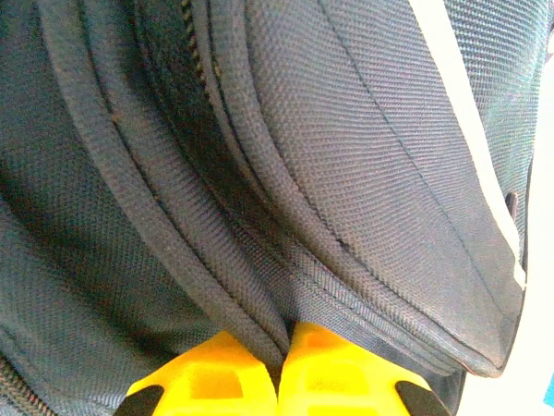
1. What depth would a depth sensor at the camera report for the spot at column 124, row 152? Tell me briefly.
6.1cm or so.
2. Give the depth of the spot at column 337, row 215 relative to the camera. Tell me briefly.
About 7.6cm.
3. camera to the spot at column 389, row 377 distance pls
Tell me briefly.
Close to 6.5cm.
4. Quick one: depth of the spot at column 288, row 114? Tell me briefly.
It's about 6.3cm away.
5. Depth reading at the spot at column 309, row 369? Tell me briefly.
It's about 6.9cm away.
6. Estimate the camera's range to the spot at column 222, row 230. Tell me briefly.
7.3cm.
